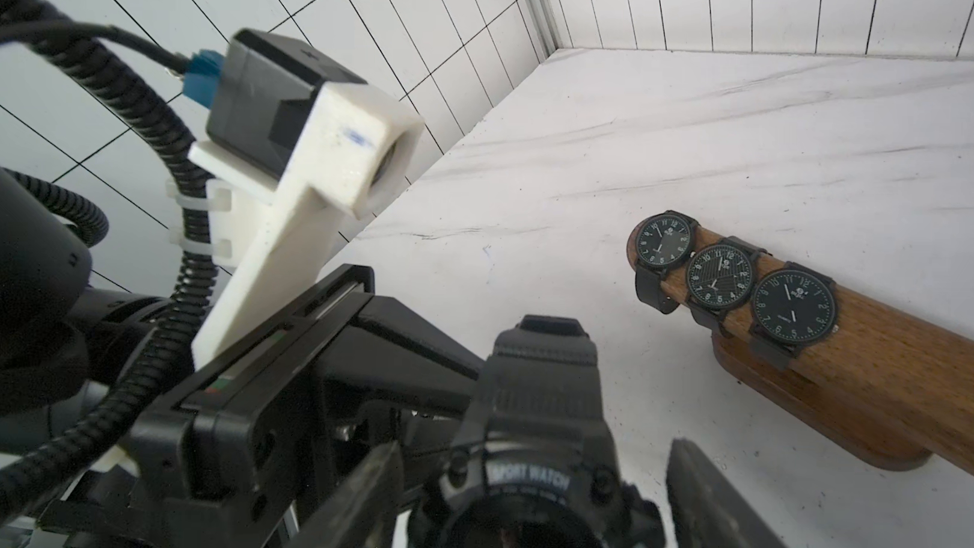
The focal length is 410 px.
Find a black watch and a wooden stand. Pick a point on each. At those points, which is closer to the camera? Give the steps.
Black watch: at (721, 267), depth ≈ 25.5 cm
Wooden stand: at (897, 388), depth ≈ 19.2 cm
Depths: 19.2 < 25.5
Closer: wooden stand
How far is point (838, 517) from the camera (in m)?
0.230
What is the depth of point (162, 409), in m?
0.092
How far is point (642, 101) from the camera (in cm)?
56.7
